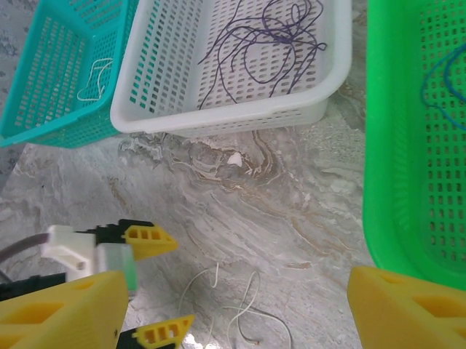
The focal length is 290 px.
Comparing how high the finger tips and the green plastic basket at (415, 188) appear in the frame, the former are lower.
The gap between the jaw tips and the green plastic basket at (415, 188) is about 9.1 inches.
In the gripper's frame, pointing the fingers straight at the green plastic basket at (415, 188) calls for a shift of 6.4 inches to the right and 1.9 inches down.
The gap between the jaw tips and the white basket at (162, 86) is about 13.6 inches.
